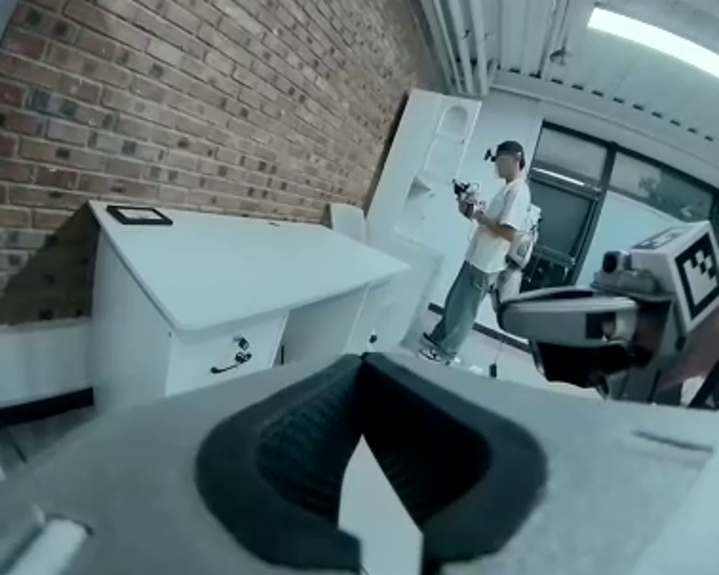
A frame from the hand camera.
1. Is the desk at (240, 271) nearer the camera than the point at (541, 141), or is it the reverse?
desk at (240, 271)
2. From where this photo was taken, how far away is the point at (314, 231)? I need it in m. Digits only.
1.31
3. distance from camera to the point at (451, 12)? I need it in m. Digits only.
1.31
